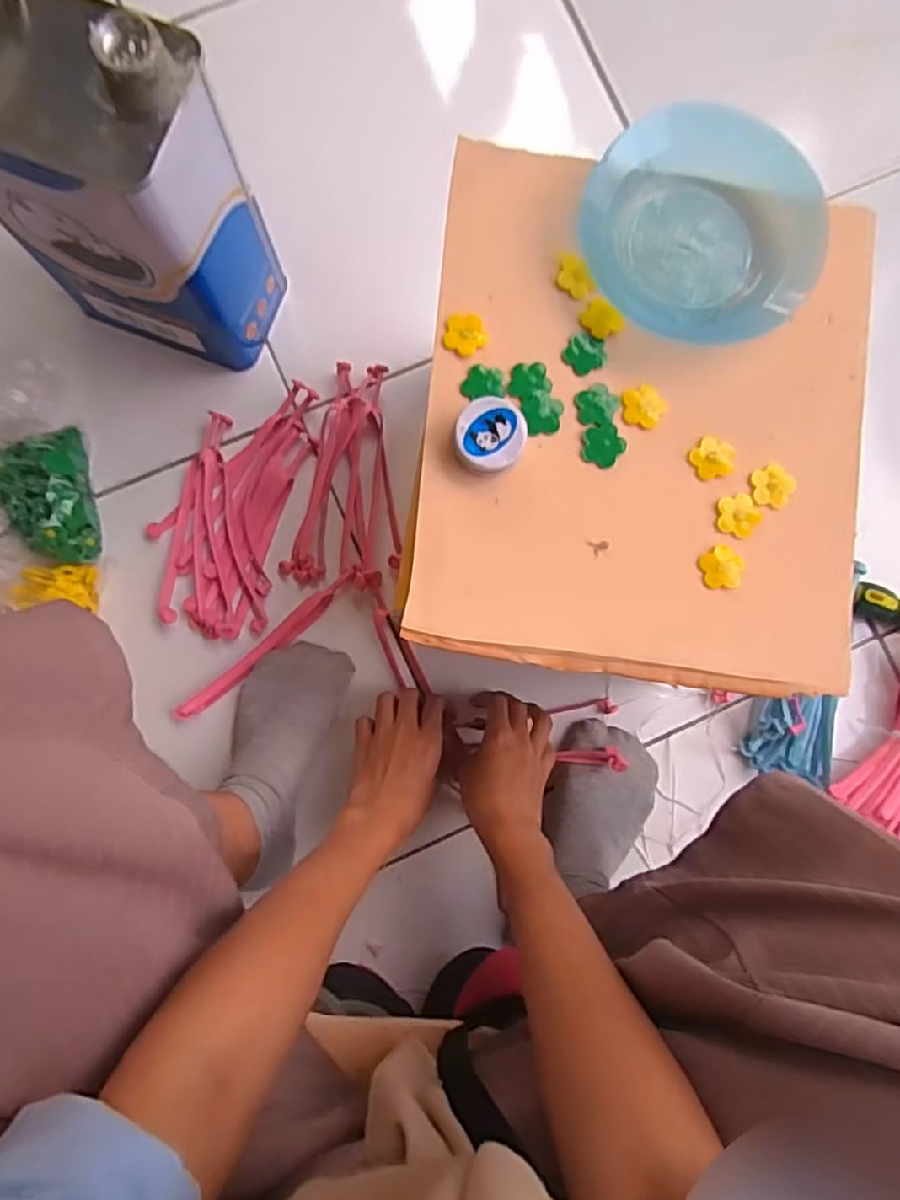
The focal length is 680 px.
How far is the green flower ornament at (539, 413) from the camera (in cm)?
36.7
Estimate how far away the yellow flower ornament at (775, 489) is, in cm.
36.9
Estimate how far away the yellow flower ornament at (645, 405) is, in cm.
36.8
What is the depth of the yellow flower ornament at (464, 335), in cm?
36.7
